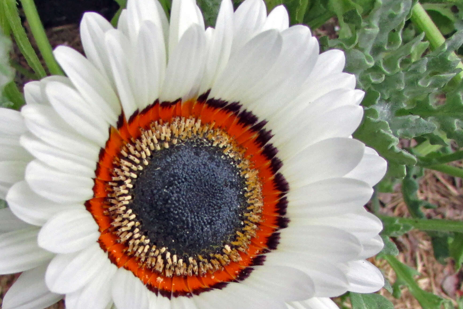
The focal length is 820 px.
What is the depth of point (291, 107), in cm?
17.1
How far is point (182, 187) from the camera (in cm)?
18.5
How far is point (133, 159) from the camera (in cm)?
18.4
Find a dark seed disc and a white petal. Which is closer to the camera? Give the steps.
Dark seed disc: pixel (190, 198), depth ≈ 18.4 cm
White petal: pixel (217, 45), depth ≈ 16.0 cm
Compare the depths: 16.0 < 18.4
Closer: white petal
